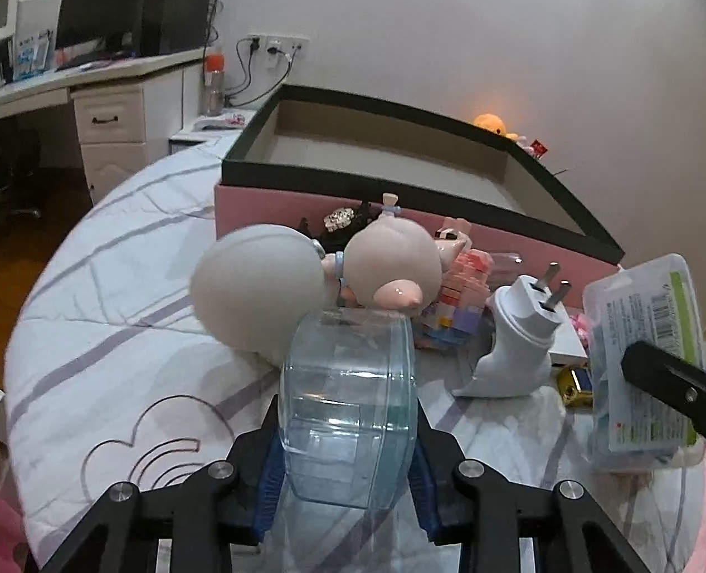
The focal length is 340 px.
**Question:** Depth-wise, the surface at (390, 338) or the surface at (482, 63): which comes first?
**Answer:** surface at (390, 338)

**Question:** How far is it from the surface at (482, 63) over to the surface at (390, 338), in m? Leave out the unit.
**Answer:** 1.426

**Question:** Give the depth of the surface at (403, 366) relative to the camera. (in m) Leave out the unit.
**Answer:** 0.089

